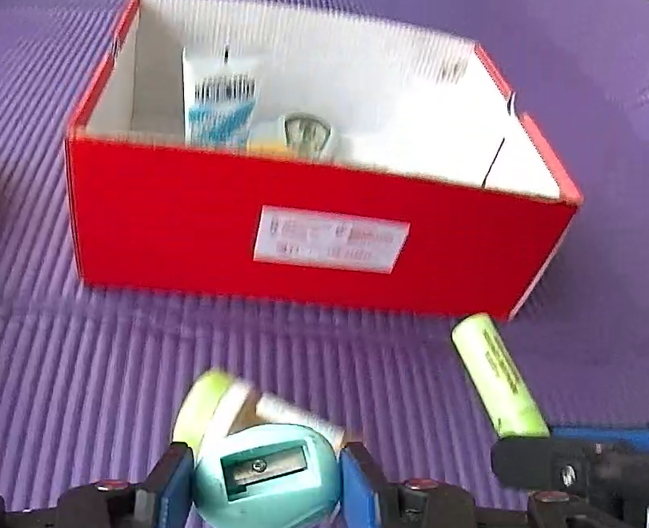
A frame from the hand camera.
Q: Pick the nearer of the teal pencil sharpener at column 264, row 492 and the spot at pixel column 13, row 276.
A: The teal pencil sharpener at column 264, row 492.
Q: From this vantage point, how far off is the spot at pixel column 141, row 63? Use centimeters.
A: About 44.7 cm.
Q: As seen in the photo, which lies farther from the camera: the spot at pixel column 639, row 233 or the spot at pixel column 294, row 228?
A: The spot at pixel column 639, row 233.
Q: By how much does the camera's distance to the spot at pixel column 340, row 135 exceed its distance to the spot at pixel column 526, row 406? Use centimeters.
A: About 31.4 cm.
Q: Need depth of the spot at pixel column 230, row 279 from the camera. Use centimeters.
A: About 34.2 cm.
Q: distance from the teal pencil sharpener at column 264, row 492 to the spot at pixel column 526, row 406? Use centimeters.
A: About 10.8 cm.
